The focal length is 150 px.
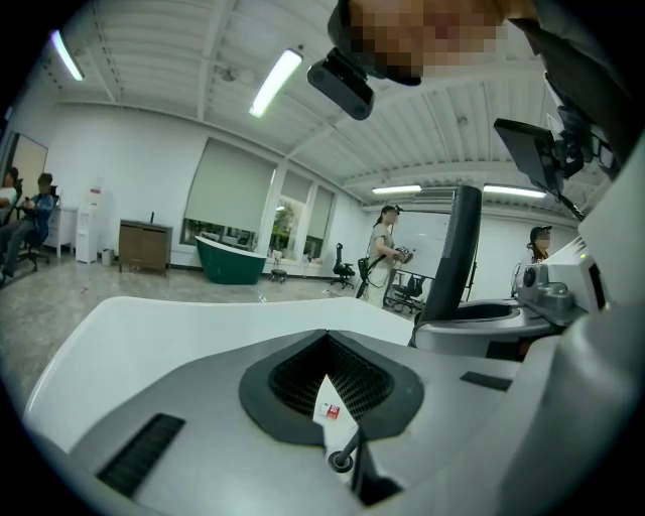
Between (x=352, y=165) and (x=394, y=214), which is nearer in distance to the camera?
(x=394, y=214)

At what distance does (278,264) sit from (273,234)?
0.70 m

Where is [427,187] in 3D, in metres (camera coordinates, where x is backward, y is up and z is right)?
(-2.784, 1.488, 2.235)

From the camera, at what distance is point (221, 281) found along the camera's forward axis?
2102mm

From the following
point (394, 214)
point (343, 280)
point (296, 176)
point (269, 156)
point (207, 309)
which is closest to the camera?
point (207, 309)

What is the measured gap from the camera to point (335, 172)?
3599 mm

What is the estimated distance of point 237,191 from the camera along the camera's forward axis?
2.63 m

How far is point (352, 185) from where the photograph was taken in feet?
12.05

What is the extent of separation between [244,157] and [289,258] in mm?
2489

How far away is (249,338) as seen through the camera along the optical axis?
24.71 inches

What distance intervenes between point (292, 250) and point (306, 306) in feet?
10.02

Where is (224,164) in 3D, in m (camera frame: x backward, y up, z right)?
(-2.325, 1.742, -1.918)

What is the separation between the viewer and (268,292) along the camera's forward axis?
2374mm

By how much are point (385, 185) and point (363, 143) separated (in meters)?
1.42

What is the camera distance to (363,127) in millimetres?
1886

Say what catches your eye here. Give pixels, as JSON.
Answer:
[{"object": "holder", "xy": [342, 463]}]

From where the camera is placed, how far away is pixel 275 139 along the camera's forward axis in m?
2.54

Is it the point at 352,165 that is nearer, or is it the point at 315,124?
the point at 315,124
